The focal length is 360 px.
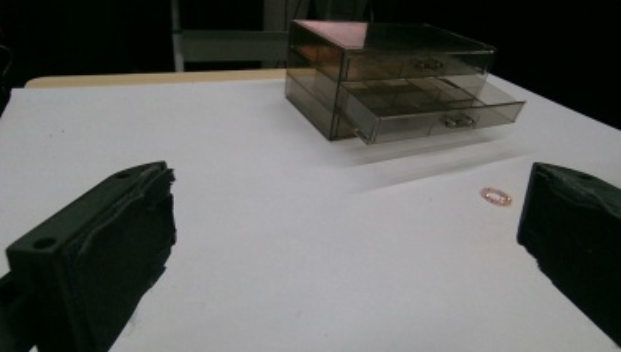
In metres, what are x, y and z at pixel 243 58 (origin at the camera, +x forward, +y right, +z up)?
(1.948, -0.365, 0.646)

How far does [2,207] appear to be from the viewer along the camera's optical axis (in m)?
0.27

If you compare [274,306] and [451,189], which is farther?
[451,189]

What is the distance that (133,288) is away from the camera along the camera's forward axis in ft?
0.24

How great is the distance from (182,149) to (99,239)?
0.31 metres

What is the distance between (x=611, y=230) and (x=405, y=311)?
7.14 inches

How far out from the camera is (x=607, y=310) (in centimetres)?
6.9

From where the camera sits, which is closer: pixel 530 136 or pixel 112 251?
pixel 112 251

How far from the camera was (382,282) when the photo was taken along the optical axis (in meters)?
0.25

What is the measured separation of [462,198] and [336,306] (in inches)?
7.47

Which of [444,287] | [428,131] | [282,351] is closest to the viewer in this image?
[282,351]

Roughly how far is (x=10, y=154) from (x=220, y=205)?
194mm

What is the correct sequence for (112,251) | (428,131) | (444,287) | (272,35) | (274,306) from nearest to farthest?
(112,251)
(274,306)
(444,287)
(428,131)
(272,35)

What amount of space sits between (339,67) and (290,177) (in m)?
0.13

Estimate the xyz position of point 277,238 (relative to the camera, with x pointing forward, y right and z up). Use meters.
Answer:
(0.273, -0.025, -0.047)

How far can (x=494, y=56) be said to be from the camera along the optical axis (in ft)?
1.47

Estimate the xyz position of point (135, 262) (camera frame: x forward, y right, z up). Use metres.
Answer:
(0.074, -0.036, -0.018)

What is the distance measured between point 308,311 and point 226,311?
0.164 ft

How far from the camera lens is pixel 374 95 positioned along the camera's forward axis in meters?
0.40

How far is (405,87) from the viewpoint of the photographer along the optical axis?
0.41 metres

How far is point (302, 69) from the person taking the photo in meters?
0.44

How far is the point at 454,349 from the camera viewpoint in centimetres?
21.2

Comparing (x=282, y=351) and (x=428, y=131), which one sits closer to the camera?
(x=282, y=351)
